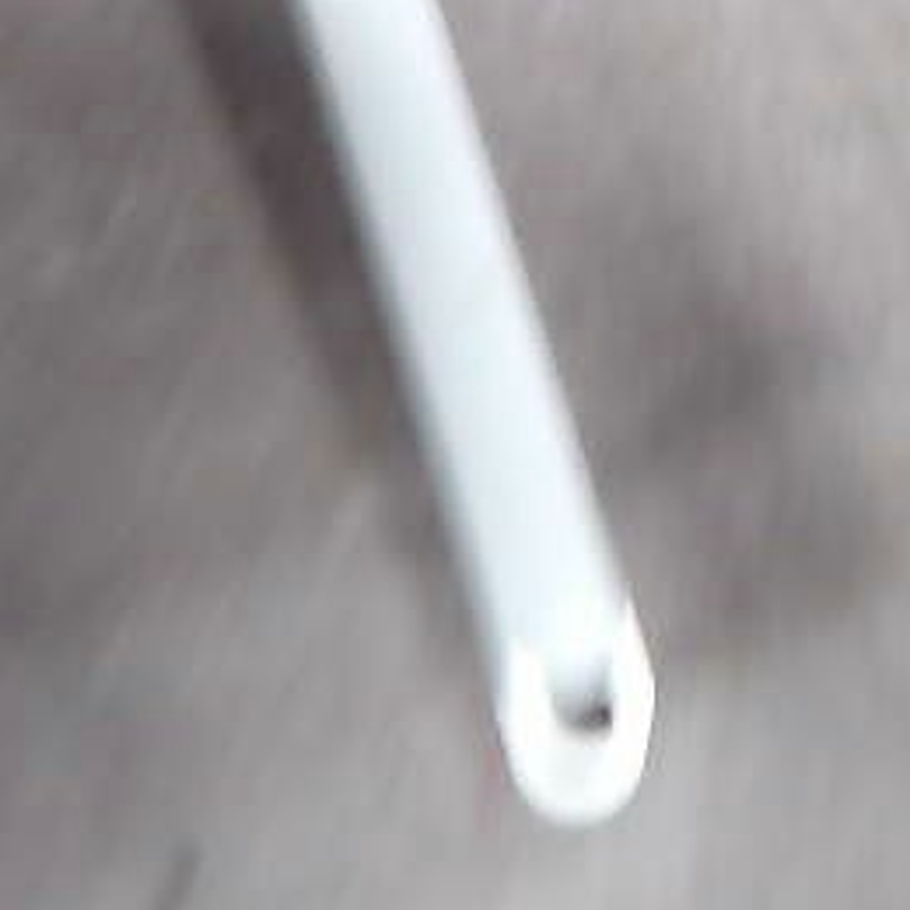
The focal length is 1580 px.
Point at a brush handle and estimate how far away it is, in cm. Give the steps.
Location: (568, 670)
Edges: (369, 256), (507, 216)
Span in the image = √((507 − 369)² + (256 − 216)²) = 144 px
Real span ≈ 2.1 cm
Depth = focal length × real span ÷ span in the image = 1580 × 2.1 ÷ 144 = 23.0 cm
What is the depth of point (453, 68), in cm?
24.8
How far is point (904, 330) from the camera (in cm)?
24.7
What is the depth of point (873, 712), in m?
0.23
